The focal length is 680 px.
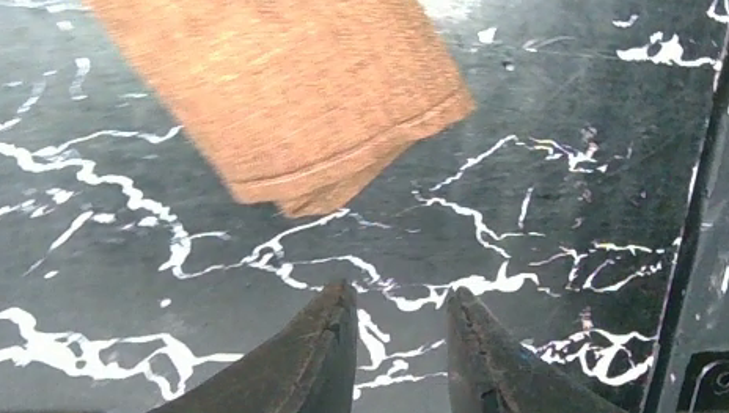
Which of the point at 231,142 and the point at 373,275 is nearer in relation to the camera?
the point at 231,142

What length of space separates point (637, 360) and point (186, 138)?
0.21 meters

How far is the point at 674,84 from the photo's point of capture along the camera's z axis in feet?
0.84

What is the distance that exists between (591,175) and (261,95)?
0.13 m

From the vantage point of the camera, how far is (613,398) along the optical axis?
0.986 feet

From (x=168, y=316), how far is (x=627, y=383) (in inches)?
7.88

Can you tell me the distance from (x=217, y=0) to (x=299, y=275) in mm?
106

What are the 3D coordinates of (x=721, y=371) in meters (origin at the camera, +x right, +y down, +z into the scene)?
(0.169, 0.078, 0.308)

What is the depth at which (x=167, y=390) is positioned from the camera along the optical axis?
0.871 ft

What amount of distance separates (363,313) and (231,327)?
51mm

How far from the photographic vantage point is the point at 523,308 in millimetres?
278

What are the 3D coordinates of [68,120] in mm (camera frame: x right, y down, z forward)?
(-96, -28, 228)

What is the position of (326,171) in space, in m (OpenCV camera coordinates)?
(-0.012, -0.011, 0.217)

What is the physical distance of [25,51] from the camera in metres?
0.22

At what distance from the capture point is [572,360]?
0.951ft

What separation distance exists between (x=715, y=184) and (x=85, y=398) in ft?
0.87

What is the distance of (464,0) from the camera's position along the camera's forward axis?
0.23 metres

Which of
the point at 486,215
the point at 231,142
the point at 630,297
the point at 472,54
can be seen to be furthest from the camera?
the point at 630,297

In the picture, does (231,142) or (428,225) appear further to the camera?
(428,225)

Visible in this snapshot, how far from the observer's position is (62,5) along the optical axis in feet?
0.71

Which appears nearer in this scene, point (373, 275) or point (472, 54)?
point (472, 54)

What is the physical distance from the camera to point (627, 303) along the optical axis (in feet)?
0.94

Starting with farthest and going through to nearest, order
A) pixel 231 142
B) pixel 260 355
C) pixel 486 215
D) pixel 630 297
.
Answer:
1. pixel 630 297
2. pixel 486 215
3. pixel 231 142
4. pixel 260 355
